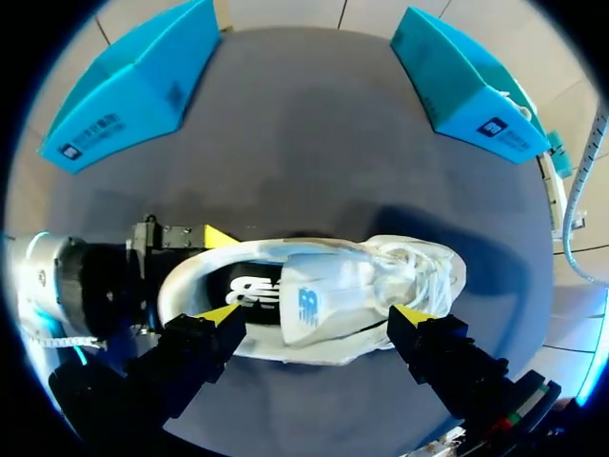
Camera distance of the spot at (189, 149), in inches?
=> 8.3
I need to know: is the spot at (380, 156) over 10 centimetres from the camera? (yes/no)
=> Yes.
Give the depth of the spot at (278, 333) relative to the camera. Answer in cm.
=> 14.1
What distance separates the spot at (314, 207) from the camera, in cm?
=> 22.3
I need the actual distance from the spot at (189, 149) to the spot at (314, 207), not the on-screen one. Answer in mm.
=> 188
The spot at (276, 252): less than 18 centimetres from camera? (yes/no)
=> Yes.
